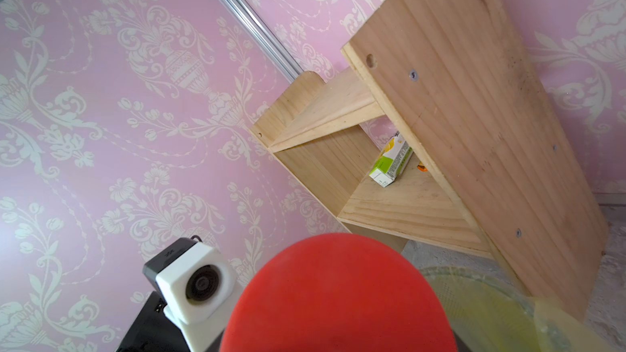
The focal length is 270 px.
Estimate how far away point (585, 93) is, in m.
0.393
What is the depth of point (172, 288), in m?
0.144
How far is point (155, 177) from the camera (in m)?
0.613
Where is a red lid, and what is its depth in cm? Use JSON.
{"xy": [339, 346], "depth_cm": 6.9}
